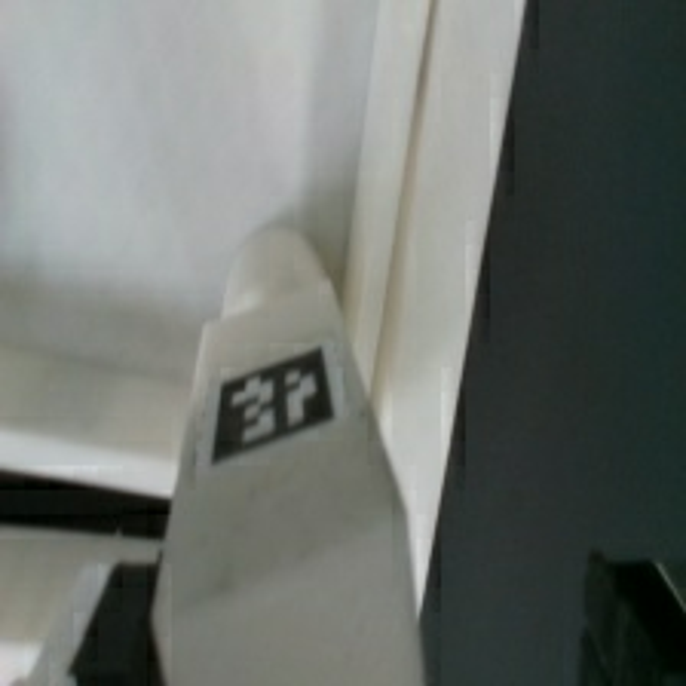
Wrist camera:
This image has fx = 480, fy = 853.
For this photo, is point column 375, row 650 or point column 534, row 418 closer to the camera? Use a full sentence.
Comparing point column 375, row 650 and point column 534, row 418, the smaller distance from the camera belongs to point column 375, row 650.
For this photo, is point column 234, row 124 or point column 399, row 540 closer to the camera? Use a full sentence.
Comparing point column 234, row 124 and point column 399, row 540, the smaller distance from the camera belongs to point column 399, row 540.
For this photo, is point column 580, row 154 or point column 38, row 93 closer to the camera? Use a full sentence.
Comparing point column 580, row 154 and point column 38, row 93, the smaller distance from the camera belongs to point column 38, row 93.
